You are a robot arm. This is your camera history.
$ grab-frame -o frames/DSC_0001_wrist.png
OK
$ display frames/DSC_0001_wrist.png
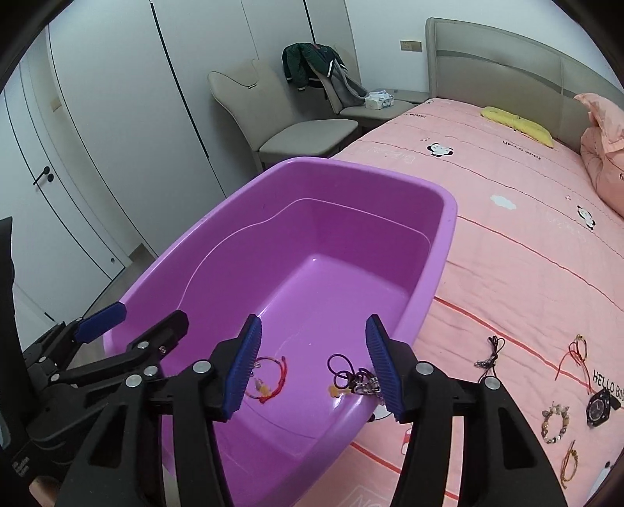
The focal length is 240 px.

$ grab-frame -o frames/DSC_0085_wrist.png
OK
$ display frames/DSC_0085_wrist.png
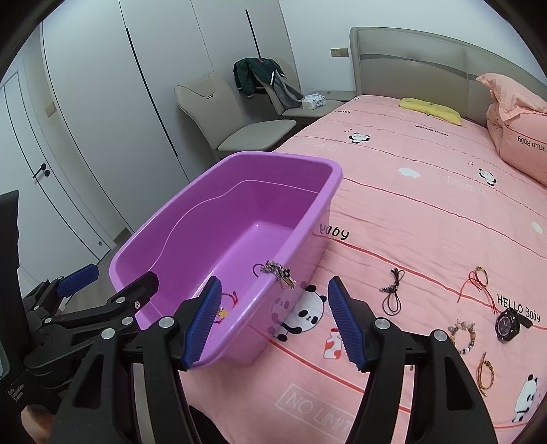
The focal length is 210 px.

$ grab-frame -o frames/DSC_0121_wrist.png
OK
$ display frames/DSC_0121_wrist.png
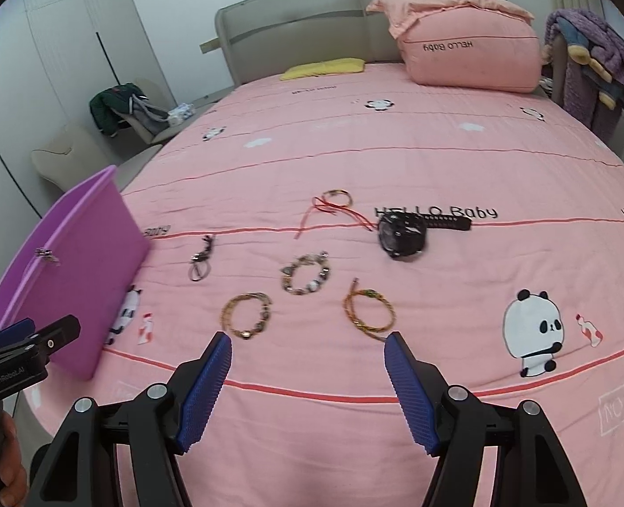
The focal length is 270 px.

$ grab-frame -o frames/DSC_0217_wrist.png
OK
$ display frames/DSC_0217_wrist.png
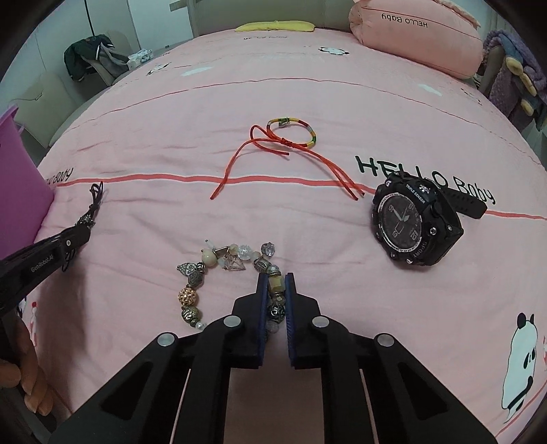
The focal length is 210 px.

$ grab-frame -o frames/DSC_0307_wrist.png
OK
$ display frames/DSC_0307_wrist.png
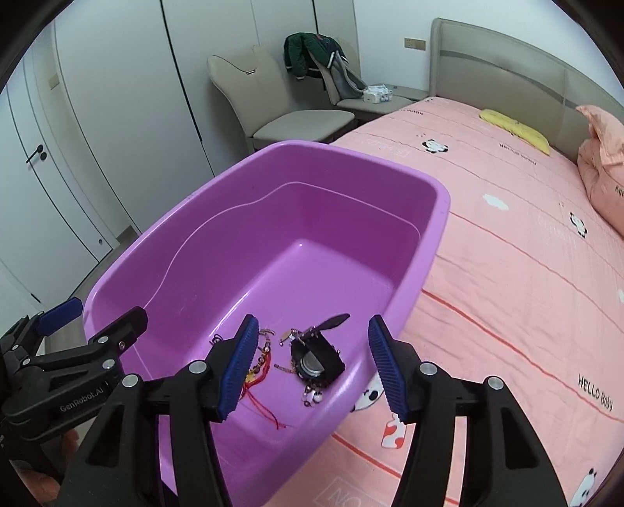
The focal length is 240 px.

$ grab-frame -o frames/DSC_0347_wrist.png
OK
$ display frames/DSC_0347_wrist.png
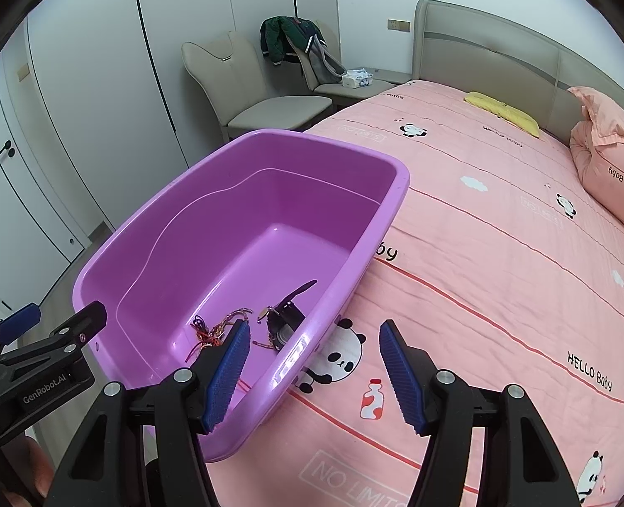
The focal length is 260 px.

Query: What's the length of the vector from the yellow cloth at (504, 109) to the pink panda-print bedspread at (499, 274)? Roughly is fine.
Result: 1.22 m
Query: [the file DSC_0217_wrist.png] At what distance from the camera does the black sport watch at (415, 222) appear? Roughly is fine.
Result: 0.10 m
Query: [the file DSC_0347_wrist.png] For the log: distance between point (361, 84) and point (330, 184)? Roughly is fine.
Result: 1.17 m
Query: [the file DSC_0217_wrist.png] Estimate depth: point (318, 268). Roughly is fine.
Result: 0.12 m
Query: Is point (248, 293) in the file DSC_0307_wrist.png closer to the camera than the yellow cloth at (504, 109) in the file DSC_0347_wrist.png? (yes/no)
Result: yes
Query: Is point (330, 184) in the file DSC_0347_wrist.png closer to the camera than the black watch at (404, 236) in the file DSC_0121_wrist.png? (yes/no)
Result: no
